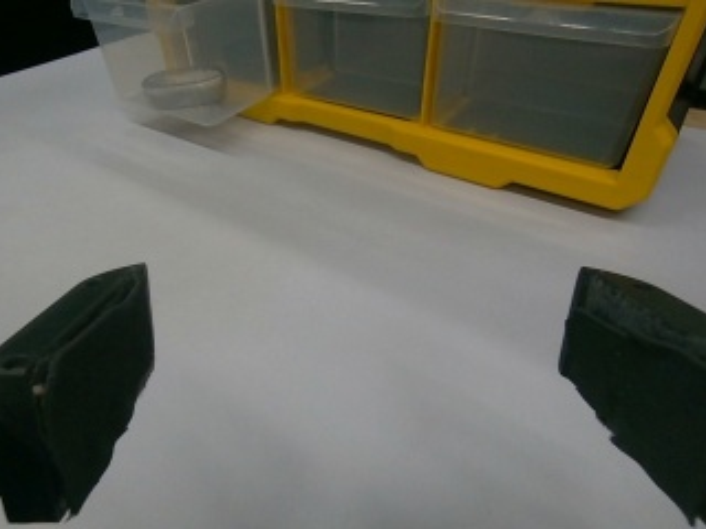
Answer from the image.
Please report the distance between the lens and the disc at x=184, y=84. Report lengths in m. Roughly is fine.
~0.32 meters
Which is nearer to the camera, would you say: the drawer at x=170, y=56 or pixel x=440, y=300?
pixel x=440, y=300
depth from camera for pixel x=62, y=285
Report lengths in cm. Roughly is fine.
~24 centimeters
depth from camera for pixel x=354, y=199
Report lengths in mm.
~303 millimeters
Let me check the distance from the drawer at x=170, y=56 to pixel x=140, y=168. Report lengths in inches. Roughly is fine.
~3 inches
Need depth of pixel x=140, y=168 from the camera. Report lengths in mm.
~337 millimeters
